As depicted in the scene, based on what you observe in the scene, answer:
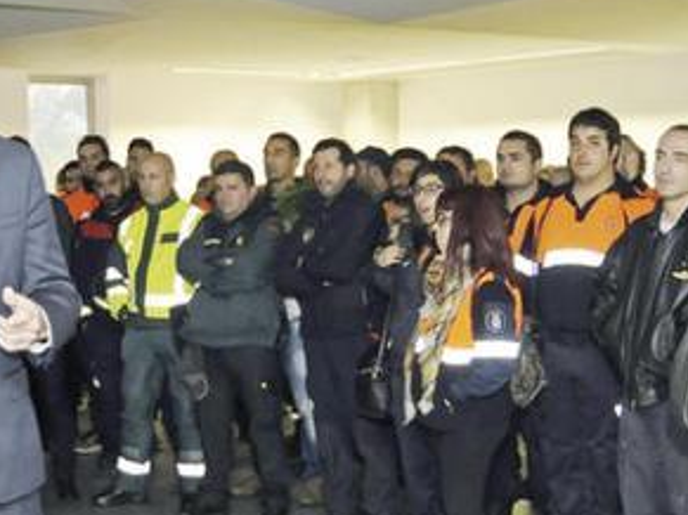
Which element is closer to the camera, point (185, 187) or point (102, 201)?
point (102, 201)

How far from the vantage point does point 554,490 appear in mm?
6622

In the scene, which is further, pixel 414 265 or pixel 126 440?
pixel 126 440

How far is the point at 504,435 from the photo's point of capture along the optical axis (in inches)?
217

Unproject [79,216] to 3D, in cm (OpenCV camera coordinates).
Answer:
(-173, -27, 1026)

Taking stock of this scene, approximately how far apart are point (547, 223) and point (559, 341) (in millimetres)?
486

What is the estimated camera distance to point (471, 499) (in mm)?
5462

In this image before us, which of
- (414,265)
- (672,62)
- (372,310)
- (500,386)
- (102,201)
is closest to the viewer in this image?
(500,386)

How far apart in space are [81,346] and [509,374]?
4240 millimetres

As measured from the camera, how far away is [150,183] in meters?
8.16

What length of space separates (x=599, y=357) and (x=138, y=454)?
2.81m

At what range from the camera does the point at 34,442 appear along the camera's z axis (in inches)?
138

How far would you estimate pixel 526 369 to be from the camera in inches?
215

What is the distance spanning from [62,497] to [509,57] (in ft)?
32.6

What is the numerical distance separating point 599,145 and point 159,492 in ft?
11.6

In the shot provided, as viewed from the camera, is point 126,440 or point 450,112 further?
point 450,112

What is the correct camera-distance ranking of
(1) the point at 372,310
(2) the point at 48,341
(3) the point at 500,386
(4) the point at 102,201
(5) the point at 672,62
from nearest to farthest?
(2) the point at 48,341, (3) the point at 500,386, (1) the point at 372,310, (4) the point at 102,201, (5) the point at 672,62

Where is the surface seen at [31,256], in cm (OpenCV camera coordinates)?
(-71, 0, 353)

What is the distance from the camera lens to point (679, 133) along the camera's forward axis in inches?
215

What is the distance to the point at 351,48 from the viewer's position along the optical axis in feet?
49.4

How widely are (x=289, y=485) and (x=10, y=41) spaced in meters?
6.54

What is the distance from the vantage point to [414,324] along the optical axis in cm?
590

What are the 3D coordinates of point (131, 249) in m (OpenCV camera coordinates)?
(-1.11, -0.04, 8.17)
